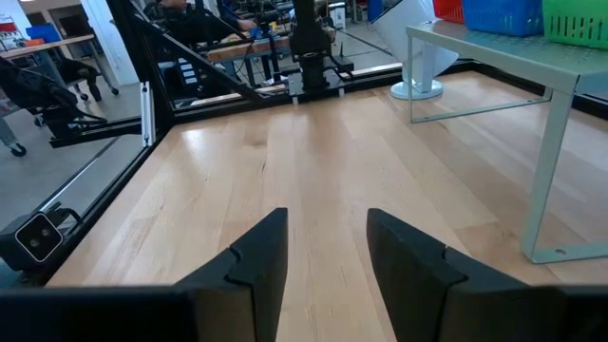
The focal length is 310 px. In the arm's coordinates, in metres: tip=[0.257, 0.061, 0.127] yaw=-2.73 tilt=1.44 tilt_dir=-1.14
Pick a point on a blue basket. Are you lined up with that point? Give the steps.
Blue basket: pixel (505, 17)
Going straight down, the gripper lands: below the image
Offset right in the image ≈ 0.183 m
Offset up in the image ≈ 0.224 m
Image right, in the arm's axes = (cos(yaw), sin(yaw)) = (cos(-2.73), sin(-2.73)) = (-0.916, -0.400)
Image up, in the arm's axes = (-sin(yaw), cos(yaw)) = (0.400, -0.916)
Move = offset right × image right + offset up × image up = 0.183 × (-0.916, -0.400) + 0.224 × (0.400, -0.916) = (-0.078, -0.278) m
New position = tip + move = (0.257, 0.061) + (-0.078, -0.278) = (0.179, -0.217) m
Distance to move = √((-0.078)² + (-0.278)²) = 0.289 m
Lined up (within 0.02 m)? 0.289 ≥ 0.02, so no
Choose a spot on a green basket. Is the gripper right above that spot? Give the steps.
Green basket: pixel (575, 17)
Going straight down, the gripper lands: below the image
Offset right in the image ≈ 0.186 m
Offset up in the image ≈ 0.148 m
Image right, in the arm's axes = (cos(yaw), sin(yaw)) = (cos(-2.73), sin(-2.73)) = (-0.916, -0.400)
Image up, in the arm's axes = (-sin(yaw), cos(yaw)) = (0.400, -0.916)
Move = offset right × image right + offset up × image up = 0.186 × (-0.916, -0.400) + 0.148 × (0.400, -0.916) = (-0.111, -0.210) m
New position = tip + move = (0.257, 0.061) + (-0.111, -0.210) = (0.146, -0.149) m
Distance to move = √((-0.111)² + (-0.210)²) = 0.238 m
Lined up (within 0.02 m)? 0.238 ≥ 0.02, so no
